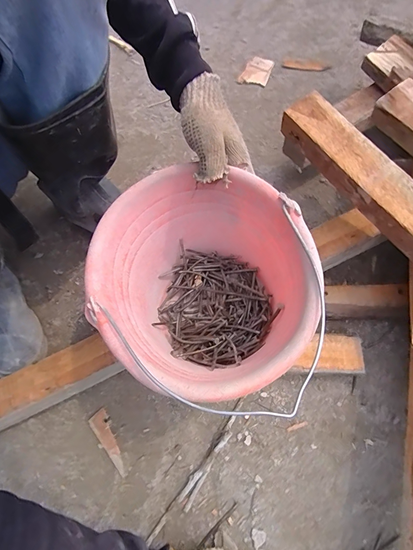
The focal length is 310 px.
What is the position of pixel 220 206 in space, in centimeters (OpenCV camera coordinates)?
(1.8, -8.7, 39.6)

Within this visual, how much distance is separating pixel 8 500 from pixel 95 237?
24.1cm

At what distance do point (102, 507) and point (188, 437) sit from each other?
145 mm

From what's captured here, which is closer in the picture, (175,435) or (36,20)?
(36,20)

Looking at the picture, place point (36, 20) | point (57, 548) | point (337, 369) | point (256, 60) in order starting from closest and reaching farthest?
point (36, 20)
point (57, 548)
point (337, 369)
point (256, 60)

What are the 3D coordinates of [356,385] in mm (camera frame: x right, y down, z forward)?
(230, 170, 476)

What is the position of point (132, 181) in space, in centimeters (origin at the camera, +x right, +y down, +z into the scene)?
(-15.5, -19.7, 65.5)

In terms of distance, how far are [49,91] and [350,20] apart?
0.99 meters

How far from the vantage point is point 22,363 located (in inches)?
18.35

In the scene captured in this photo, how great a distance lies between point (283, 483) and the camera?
43.1 centimetres

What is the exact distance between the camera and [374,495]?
42.6cm

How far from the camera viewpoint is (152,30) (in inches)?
13.00

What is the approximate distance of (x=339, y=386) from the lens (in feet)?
1.57

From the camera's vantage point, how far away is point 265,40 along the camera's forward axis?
82.6 cm

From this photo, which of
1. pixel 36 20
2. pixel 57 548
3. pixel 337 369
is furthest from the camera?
pixel 337 369

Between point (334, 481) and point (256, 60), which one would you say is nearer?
point (334, 481)

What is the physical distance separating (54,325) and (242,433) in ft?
1.15

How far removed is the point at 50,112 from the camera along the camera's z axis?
28.9 centimetres

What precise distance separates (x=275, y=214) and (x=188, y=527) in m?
0.42

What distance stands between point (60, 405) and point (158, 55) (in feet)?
1.63

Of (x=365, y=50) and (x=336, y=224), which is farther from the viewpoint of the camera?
(x=365, y=50)

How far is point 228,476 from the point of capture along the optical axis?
43.4 cm

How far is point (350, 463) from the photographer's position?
1.442ft
